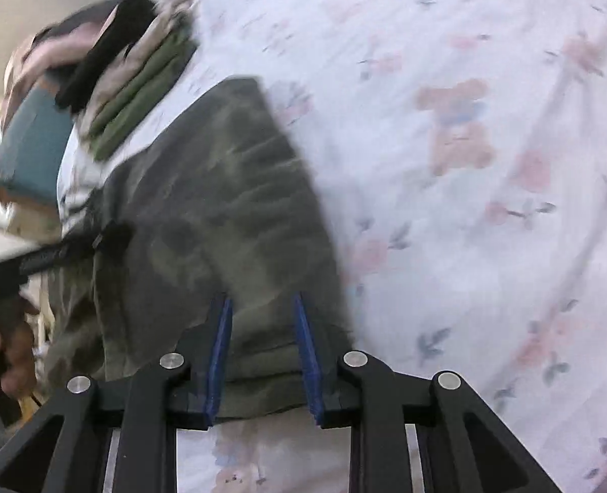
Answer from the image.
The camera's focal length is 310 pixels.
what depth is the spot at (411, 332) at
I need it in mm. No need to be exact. Roughly 170 mm
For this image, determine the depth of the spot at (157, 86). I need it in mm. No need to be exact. Roughly 418 mm
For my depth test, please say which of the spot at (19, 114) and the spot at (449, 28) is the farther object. The spot at (19, 114)
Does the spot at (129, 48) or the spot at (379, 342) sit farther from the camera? The spot at (129, 48)
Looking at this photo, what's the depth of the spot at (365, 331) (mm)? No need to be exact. Roughly 184 mm
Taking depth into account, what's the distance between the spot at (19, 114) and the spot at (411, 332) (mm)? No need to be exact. Roughly 966 mm
